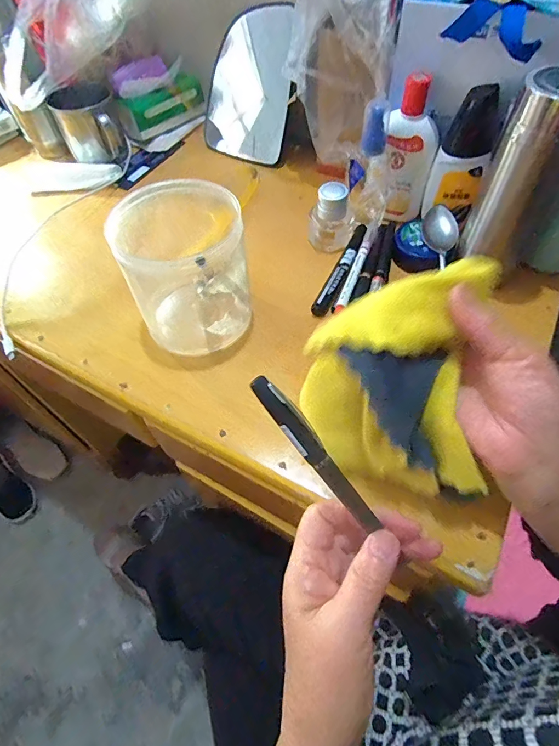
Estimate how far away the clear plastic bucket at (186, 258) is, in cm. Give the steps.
Opposite edges: (179, 178), (179, 356)
Actual size ≈ 17.1 cm
Size in pixels = 356 − 178 = 178 px
Focal length ≈ 400 px
Depth = focal length × actual size ÷ size in pixels = 400 × 17.1 ÷ 178 = 38.4 cm
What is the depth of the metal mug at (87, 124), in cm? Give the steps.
Opposite edges: (77, 83), (105, 164)
Actual size ≈ 12.1 cm
Size in pixels = √((105 − 77)² + (164 − 83)²) = 86 px
Depth = focal length × actual size ÷ size in pixels = 400 × 12.1 ÷ 86 = 56.3 cm
